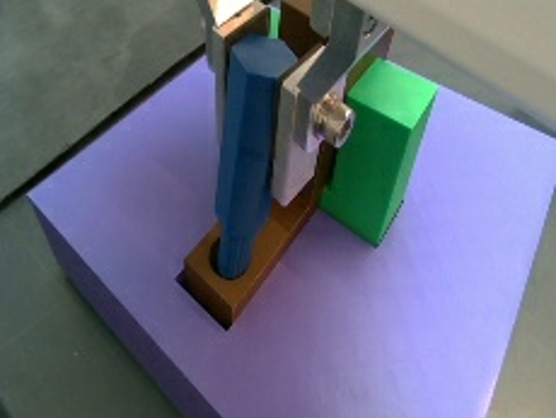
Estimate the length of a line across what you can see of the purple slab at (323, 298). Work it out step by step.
Physical size ≈ 23.5 cm
Opposite edges: (39, 214), (505, 352)
Size in pixels = √((505 − 39)² + (352 − 214)²) = 486 px
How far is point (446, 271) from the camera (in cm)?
18.3
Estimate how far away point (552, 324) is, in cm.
22.6
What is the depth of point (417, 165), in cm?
22.1
